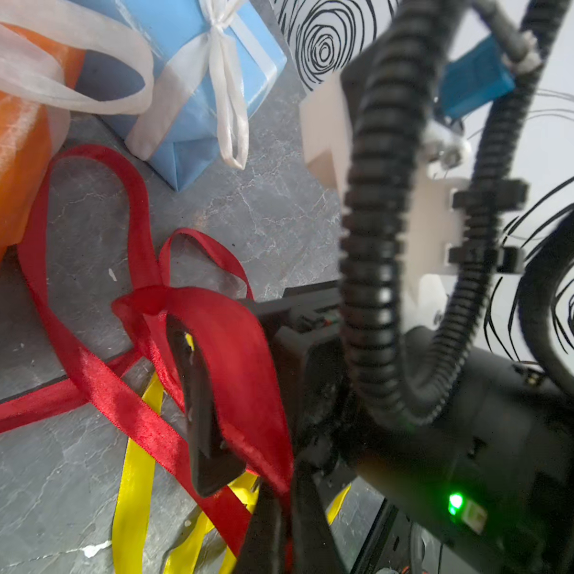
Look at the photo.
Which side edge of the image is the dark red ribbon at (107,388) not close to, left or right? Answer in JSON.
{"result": "right"}

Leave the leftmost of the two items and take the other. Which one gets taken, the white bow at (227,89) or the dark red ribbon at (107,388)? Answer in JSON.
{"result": "the white bow"}

